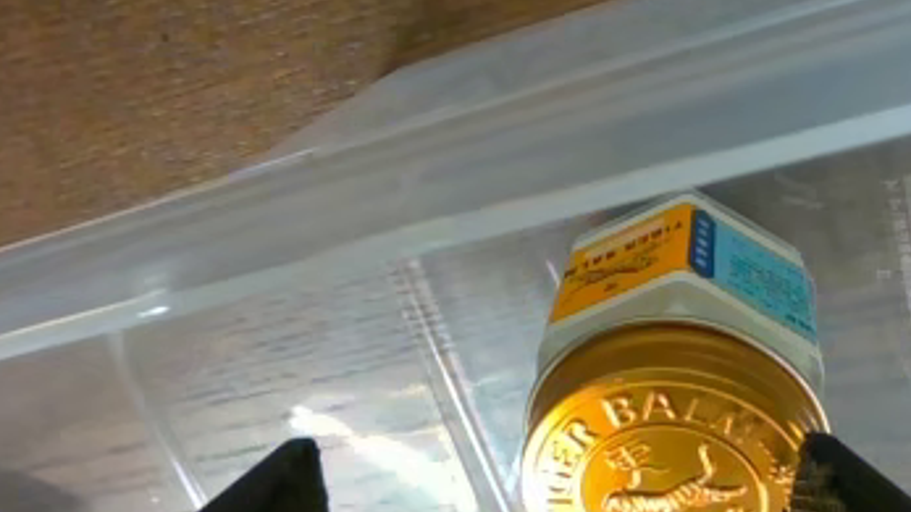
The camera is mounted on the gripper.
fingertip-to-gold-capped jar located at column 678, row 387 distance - 19 mm.
